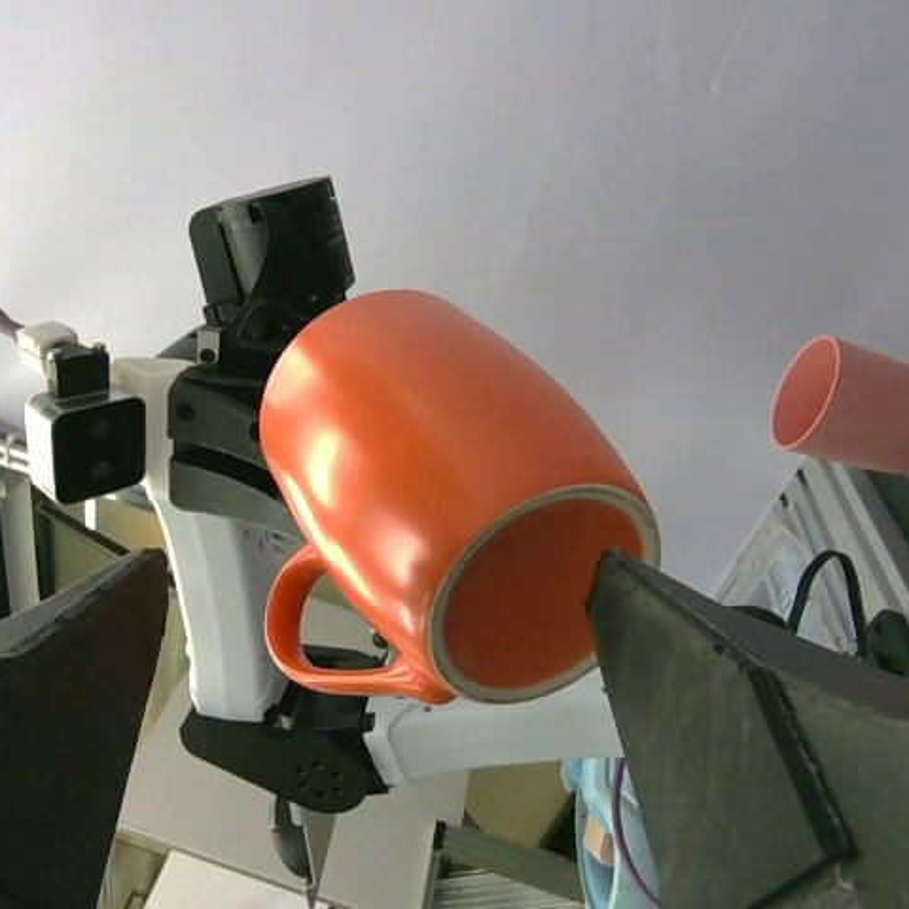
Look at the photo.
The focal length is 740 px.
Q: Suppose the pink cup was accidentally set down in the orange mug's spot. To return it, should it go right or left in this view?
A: right
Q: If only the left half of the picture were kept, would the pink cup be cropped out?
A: yes
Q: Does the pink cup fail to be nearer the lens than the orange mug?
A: yes
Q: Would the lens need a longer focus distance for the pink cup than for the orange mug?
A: yes
